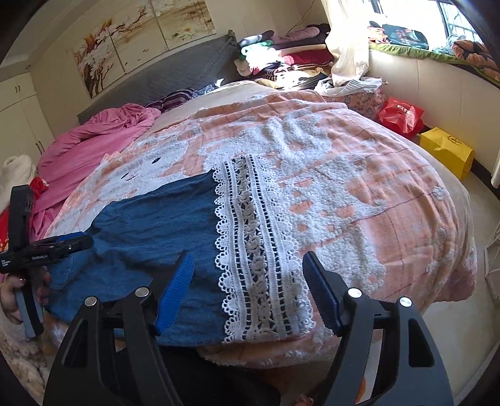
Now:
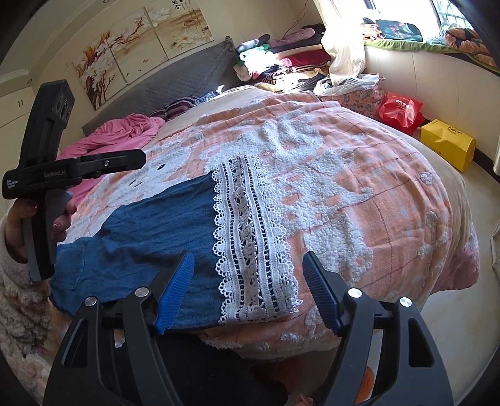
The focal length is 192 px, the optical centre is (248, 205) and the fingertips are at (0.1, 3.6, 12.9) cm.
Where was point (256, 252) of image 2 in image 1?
[266, 269]
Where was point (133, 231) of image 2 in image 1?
[124, 232]
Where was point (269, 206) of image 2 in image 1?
[278, 215]
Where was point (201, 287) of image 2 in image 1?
[202, 302]
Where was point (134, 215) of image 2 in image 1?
[125, 214]
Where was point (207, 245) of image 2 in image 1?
[208, 256]
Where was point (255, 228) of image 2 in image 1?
[264, 240]
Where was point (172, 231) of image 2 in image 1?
[167, 236]
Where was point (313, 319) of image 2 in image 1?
[320, 336]
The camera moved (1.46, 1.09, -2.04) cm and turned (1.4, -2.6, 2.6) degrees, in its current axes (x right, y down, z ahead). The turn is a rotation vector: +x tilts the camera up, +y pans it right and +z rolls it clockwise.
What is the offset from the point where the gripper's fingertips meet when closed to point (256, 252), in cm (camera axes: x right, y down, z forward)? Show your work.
Same point in image 1: (266, 269)
Lens distortion: small
Corrected for the turn = (266, 269) rotated by (-1.4, 2.6, -2.6) degrees = (278, 274)
Parallax in x = 278 - 256 = 22 px
Pixels from centre = 278 - 248 = 30 px
Depth = (focal length × move right - pixels from centre × move ahead) / parallax = (192 × 1.46 - 30 × (-2.04)) / 22 = (280.32 - (-61.2)) / 22 = 341.52 / 22 = 15.5 cm
Right of the camera = (x - centre x) × depth / focal length = (256 - 248) × 15.5 / 192 = 0.6 cm
Down from the camera = (y - centre y) × depth / focal length = (252 - 205) × 15.5 / 192 = 3.8 cm
Offset = (right, down, depth) - fingertips = (0.6, 3.8, 15.5) - (0.1, 3.6, 12.9) = (0.5, 0.2, 2.6) cm
Between the fingers? no
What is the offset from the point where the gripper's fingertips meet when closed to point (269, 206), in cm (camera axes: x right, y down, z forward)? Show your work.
Same point in image 1: (278, 215)
Lens distortion: small
Corrected for the turn = (278, 215) rotated by (-1.4, 2.6, -2.6) degrees = (288, 218)
Parallax in x = 288 - 269 = 19 px
Pixels from centre = 288 - 248 = 40 px
Depth = (focal length × move right - pixels from centre × move ahead) / parallax = (192 × 1.46 - 40 × (-2.04)) / 19 = (280.32 - (-81.6)) / 19 = 361.92 / 19 = 19.0 cm
Right of the camera = (x - centre x) × depth / focal length = (269 - 248) × 19.0 / 192 = 2.1 cm
Down from the camera = (y - centre y) × depth / focal length = (206 - 205) × 19.0 / 192 = 0.1 cm
Offset = (right, down, depth) - fingertips = (2.1, 0.1, 19.0) - (0.1, 3.6, 12.9) = (2.0, -3.5, 6.1) cm
Between the fingers? no
